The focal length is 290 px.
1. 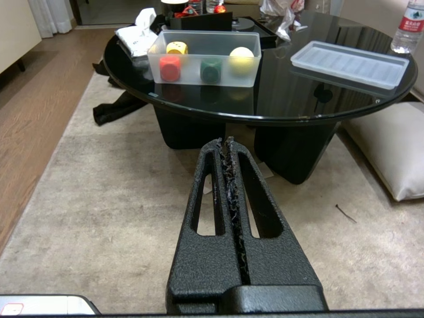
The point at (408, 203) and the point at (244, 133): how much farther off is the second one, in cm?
The additional distance from the camera to the point at (244, 133), beyond the point at (408, 203), is 24.5 centimetres.
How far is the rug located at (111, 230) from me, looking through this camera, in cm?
In this image, the depth of the rug located at (111, 230) is roughly 86.1 centimetres.
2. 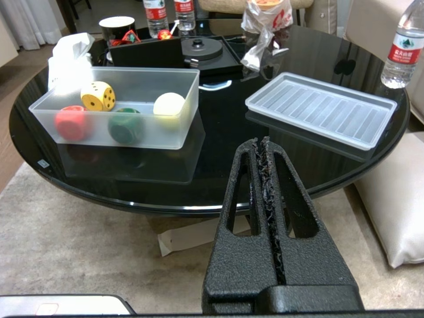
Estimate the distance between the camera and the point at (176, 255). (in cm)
From the look of it, the point at (176, 255) is 81.0 centimetres from the camera.
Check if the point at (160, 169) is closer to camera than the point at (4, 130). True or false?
true
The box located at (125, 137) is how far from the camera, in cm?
The box located at (125, 137) appears at a camera distance of 50.0 centimetres.
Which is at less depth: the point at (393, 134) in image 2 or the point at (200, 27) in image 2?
Looking at the point at (393, 134) in image 2 and the point at (200, 27) in image 2, the camera sits closer to the point at (393, 134) in image 2.
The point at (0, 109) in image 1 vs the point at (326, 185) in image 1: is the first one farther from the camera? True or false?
true
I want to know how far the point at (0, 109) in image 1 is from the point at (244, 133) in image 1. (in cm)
The Euclidean distance from the point at (0, 109) in image 1 to the point at (244, 133) in image 1 measures 119.8 centimetres.
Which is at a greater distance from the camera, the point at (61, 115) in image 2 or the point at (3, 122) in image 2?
Of the point at (61, 115) in image 2 and the point at (3, 122) in image 2, the one sitting further away is the point at (3, 122) in image 2.
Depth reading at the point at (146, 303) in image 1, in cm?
The distance between the lens and the point at (146, 303) in image 1 is 70.5 centimetres.
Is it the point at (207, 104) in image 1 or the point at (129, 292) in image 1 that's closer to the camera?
Looking at the point at (207, 104) in image 1 and the point at (129, 292) in image 1, the camera sits closer to the point at (207, 104) in image 1.
